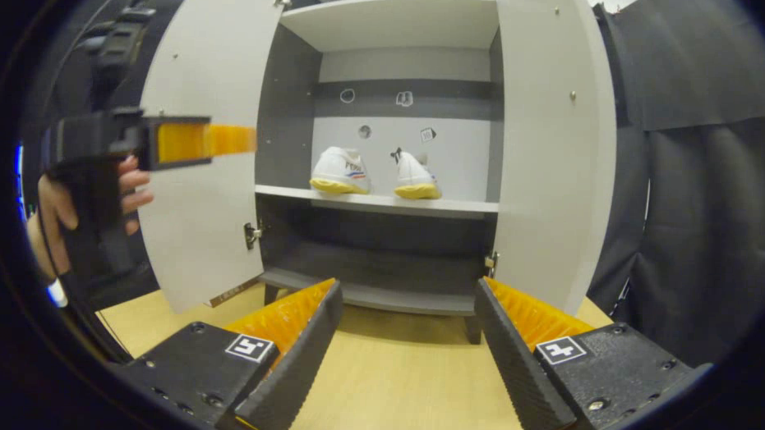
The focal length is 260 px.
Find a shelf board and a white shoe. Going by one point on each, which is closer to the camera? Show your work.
Shelf board: pixel (400, 19), depth ≈ 48.4 cm
White shoe: pixel (338, 175), depth ≈ 41.5 cm
Comparison: 41.5 < 48.4
Answer: white shoe
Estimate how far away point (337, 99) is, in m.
0.68
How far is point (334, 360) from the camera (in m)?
0.36
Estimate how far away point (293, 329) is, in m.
0.09
